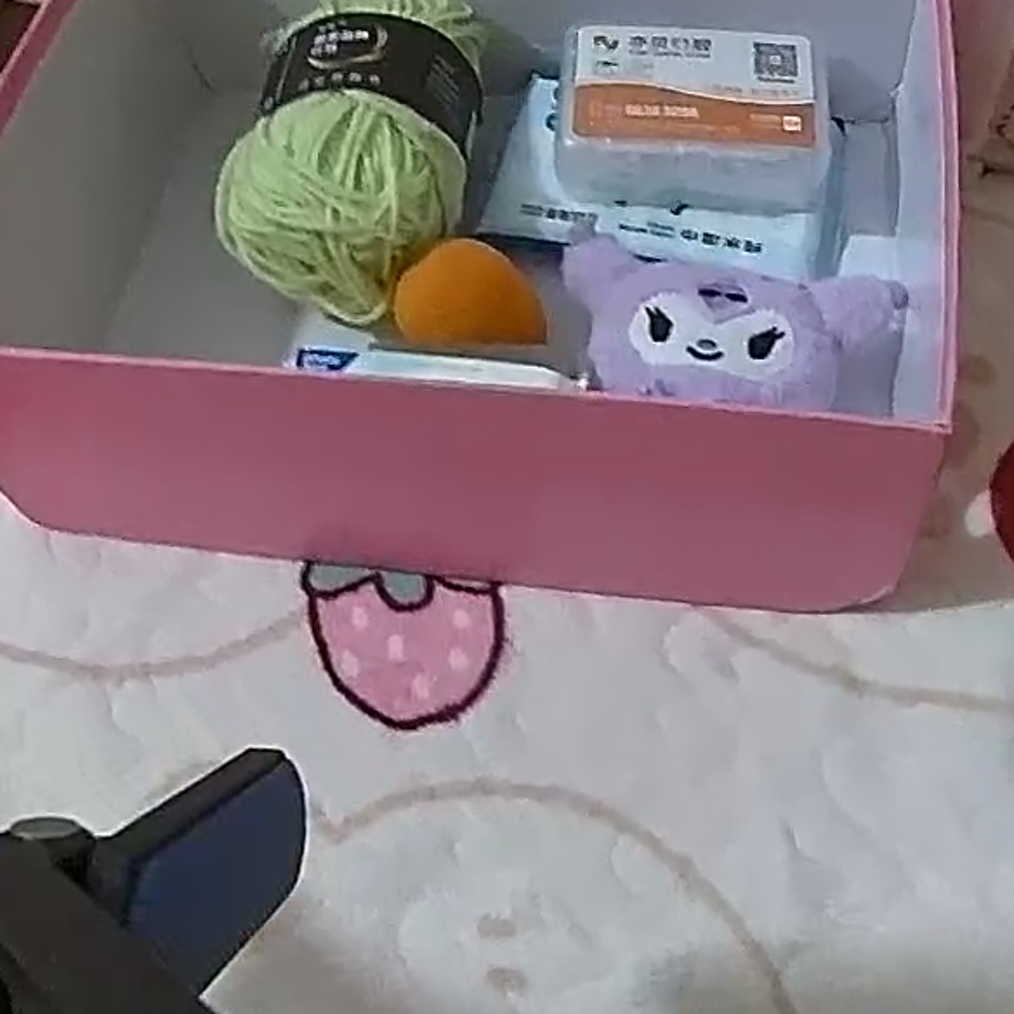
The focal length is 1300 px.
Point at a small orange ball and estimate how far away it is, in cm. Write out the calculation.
Position in the image: (469, 297)
Edges: (391, 296), (539, 296)
Size in the image = 539 - 391 = 148 px
Real size: about 4.5 cm
Distance = focal length * real size / size in the image = 1300 * 4.5 / 148 = 39.5 cm
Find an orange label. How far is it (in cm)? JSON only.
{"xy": [698, 124], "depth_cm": 40.0}
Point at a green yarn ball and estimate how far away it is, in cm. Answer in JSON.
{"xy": [342, 176], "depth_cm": 37.0}
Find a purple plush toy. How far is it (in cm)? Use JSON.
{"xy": [717, 330], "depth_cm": 37.6}
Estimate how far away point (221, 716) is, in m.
0.353
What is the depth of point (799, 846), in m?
0.334
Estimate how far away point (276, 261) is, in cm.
38.0
